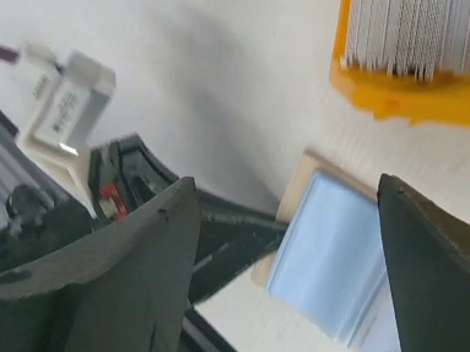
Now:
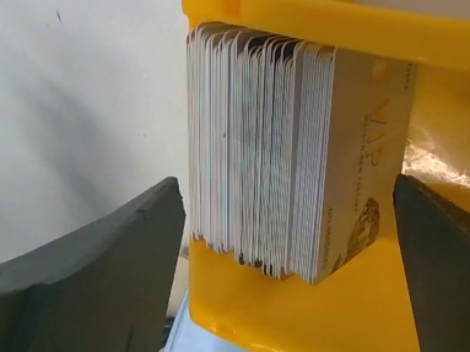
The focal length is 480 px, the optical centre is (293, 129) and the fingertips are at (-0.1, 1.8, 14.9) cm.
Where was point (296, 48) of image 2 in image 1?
out of view
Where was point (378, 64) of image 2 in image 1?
out of view
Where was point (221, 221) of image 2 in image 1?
[378, 34]
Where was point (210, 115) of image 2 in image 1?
out of view
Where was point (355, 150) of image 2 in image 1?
out of view
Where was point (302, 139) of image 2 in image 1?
out of view
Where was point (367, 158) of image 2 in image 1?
out of view
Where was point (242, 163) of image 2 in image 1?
out of view
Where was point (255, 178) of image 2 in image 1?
out of view
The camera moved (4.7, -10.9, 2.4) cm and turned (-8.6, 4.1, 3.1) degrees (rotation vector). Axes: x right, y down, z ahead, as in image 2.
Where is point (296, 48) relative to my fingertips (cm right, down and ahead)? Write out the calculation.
Same point in image 1: out of view, so can't triangulate
Depth ≈ 14.4 cm
Right of the camera = (x - centre x) * depth / focal length = (296 - 293) * 14.4 / 480 = 0.1 cm
Down from the camera = (y - centre y) * depth / focal length = (48 - 129) * 14.4 / 480 = -2.4 cm
From the fingertips = (right, down, depth) - fingertips = (0.1, -2.4, 14.4) - (-0.1, 1.8, 14.9) = (0.2, -4.2, -0.5) cm
Between the fingers? no
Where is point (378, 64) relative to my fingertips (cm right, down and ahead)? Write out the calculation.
Same point in image 1: out of view, so can't triangulate
Depth ≈ 15.7 cm
Right of the camera = (x - centre x) * depth / focal length = (378 - 293) * 15.7 / 480 = 2.8 cm
Down from the camera = (y - centre y) * depth / focal length = (64 - 129) * 15.7 / 480 = -2.1 cm
From the fingertips = (right, down, depth) - fingertips = (2.8, -2.1, 15.7) - (-0.1, 1.8, 14.9) = (2.9, -3.9, 0.8) cm
Between the fingers? no
